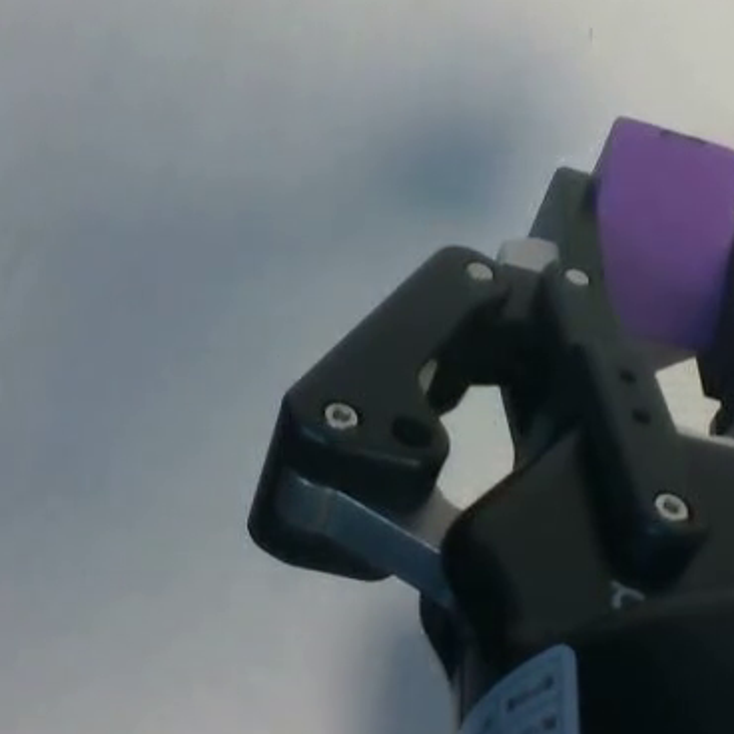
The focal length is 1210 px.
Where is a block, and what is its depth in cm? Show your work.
Pixel: (669, 228)
Edges: (597, 225), (731, 249)
Span in pixels = √((731 − 597)² + (249 − 225)²) = 136 px
Physical span ≈ 2.4 cm
Distance from the camera = focal length × physical span / span in pixels = 1210 × 2.4 / 136 = 21.4 cm
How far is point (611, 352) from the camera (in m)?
0.165
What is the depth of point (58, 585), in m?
0.419
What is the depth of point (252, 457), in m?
0.384
